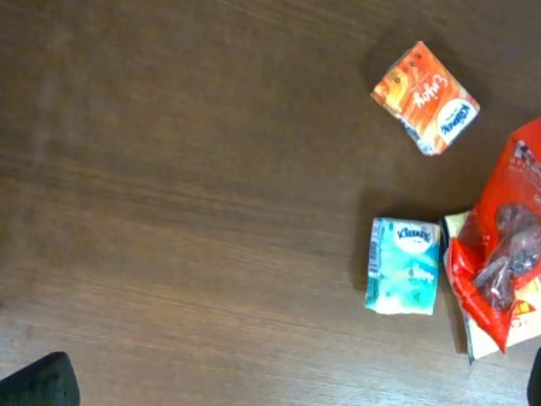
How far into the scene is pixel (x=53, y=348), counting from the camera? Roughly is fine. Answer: 36 cm.
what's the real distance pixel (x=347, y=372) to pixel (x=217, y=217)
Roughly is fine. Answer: 17 cm.
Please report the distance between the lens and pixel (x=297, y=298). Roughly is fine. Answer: 38 cm.
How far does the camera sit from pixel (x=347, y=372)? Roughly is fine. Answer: 39 cm.
